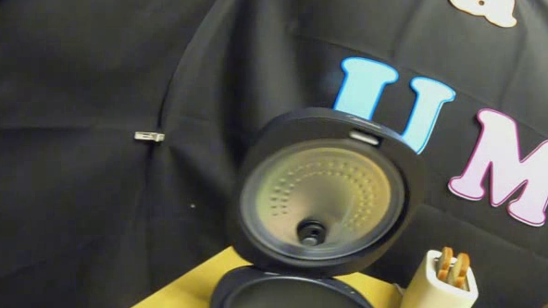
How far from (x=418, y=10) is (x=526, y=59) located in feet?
1.21

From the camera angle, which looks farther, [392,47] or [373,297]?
[392,47]

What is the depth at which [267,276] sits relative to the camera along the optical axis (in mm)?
370

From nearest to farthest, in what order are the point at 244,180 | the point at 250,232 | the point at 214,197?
the point at 244,180, the point at 250,232, the point at 214,197

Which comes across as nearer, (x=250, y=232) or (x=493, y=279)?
(x=250, y=232)

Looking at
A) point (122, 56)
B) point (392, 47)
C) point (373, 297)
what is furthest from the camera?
point (392, 47)

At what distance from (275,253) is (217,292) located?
0.344 ft

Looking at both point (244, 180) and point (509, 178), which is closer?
point (244, 180)

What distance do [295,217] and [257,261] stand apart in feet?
0.30

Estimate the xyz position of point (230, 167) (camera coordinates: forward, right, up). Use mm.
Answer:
(913, -134, -45)

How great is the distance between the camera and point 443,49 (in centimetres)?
71.5

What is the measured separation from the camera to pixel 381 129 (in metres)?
0.30

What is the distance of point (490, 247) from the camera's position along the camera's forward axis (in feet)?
2.15

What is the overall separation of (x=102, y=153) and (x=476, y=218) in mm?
1083

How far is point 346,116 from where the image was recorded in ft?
0.99

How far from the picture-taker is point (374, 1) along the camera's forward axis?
0.79 m

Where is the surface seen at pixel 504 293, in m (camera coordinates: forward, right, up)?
(0.618, 0.714, -0.473)

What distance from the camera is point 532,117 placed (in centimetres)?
60.9

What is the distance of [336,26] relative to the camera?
0.82 meters

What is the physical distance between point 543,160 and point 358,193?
705 millimetres

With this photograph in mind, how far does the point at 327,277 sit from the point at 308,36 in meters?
0.77

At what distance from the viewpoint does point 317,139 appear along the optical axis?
0.30 m

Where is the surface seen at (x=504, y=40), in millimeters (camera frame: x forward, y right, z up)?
(641, 645, 456)
